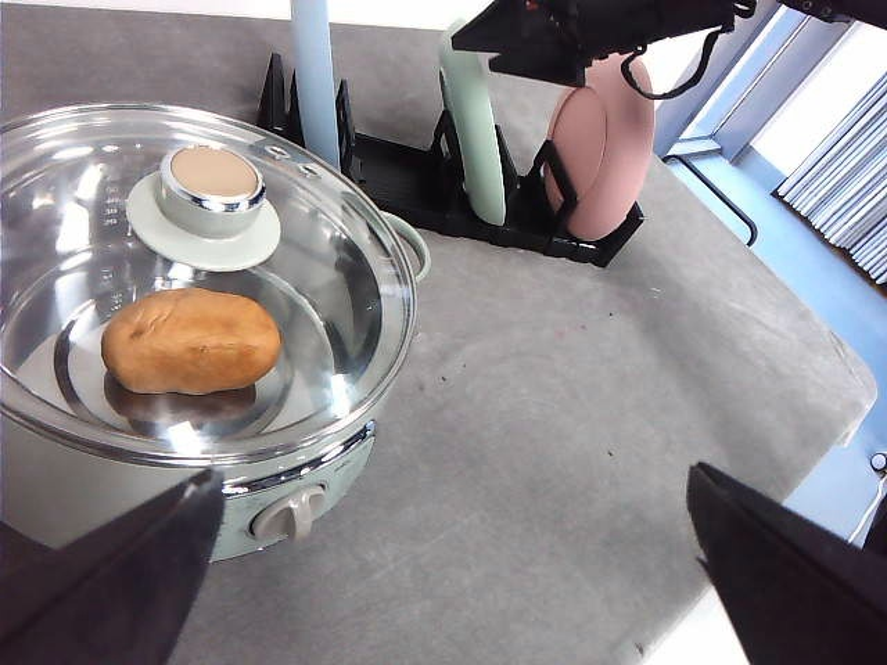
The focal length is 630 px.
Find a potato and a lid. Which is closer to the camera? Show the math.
Potato: at (183, 340), depth: about 34.8 cm
Lid: at (337, 290), depth: about 43.4 cm
Compare the depths: 34.8 < 43.4
Answer: potato
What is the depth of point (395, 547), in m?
0.429
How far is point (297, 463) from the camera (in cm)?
29.7
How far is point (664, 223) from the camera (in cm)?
90.2
